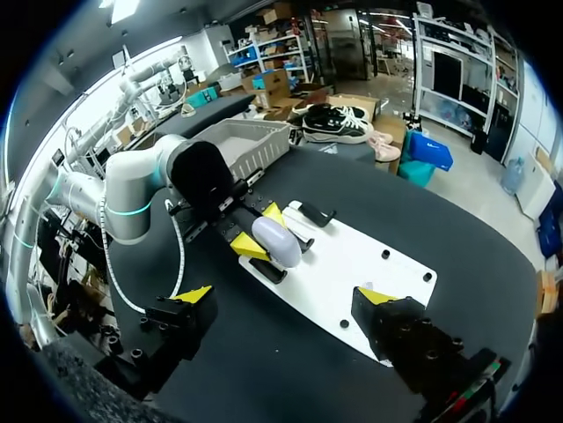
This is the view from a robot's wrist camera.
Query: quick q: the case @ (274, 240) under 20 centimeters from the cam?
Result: yep
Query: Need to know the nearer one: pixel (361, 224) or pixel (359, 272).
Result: pixel (359, 272)
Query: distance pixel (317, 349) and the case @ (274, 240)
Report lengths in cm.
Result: 17.1 centimeters
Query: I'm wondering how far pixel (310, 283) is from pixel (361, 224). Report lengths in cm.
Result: 13.9 centimeters
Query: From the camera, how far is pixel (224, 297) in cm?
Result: 27.8 centimeters
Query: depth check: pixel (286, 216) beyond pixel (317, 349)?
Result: yep
